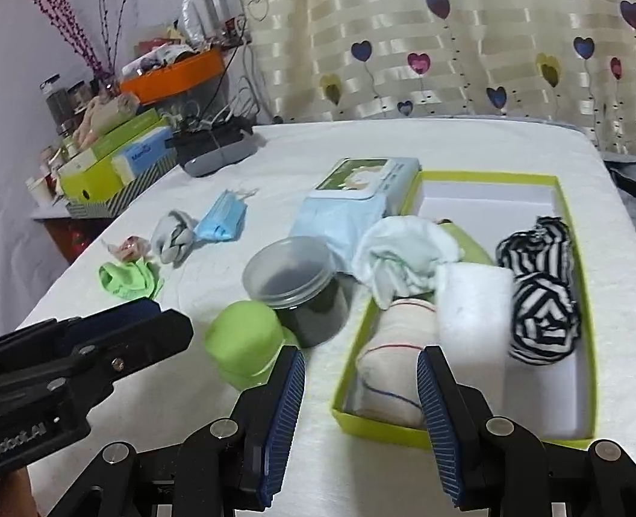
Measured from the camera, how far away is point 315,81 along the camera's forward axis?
764 mm

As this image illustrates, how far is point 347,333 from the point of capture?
0.931 feet

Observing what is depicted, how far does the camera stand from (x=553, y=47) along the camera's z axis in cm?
54.1

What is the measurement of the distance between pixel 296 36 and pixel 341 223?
1.957ft

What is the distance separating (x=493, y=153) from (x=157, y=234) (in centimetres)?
44.4

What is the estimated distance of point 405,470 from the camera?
0.19 meters

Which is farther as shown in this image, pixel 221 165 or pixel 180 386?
pixel 221 165

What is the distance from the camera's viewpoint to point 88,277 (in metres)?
0.47

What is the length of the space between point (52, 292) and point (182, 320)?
48.3 cm

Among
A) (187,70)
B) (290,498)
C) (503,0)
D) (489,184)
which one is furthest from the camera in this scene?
(187,70)

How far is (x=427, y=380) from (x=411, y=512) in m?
0.12

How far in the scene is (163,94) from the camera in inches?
33.12

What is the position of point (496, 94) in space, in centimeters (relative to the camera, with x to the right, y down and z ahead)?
(34.8, -33.1, 62.7)

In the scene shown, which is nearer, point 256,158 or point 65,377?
point 65,377

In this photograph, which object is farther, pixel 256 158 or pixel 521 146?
pixel 256 158

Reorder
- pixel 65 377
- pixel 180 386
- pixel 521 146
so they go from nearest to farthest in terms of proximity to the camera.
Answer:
pixel 65 377
pixel 180 386
pixel 521 146

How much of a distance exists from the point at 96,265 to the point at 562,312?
575 mm

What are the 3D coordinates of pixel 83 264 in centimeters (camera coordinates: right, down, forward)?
(-37.9, 0.9, 51.1)

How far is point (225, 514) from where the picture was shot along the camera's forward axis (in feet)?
0.18

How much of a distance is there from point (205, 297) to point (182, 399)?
119mm

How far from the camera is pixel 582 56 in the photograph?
499 millimetres

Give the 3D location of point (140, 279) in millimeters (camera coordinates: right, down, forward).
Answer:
(-214, 25, 411)

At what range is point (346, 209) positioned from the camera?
0.30 meters
